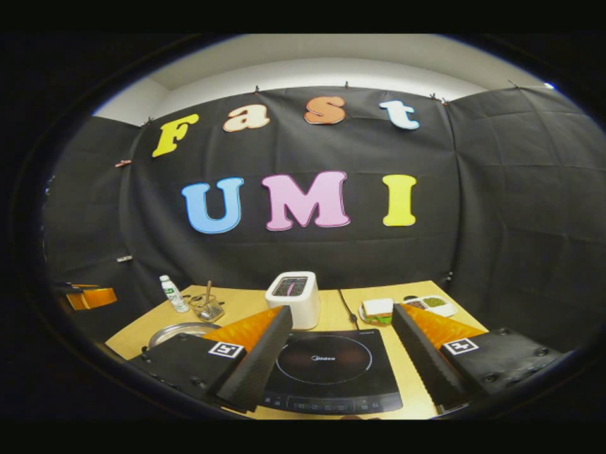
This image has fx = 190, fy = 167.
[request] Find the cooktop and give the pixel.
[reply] x=326, y=372
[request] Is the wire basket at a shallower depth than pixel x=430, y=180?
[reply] No wire basket visible
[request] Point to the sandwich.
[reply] x=376, y=310
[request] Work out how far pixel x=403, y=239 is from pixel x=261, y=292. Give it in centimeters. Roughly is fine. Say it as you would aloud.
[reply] Seventy-two centimetres
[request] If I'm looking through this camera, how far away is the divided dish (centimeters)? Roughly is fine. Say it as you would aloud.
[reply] Forty-seven centimetres
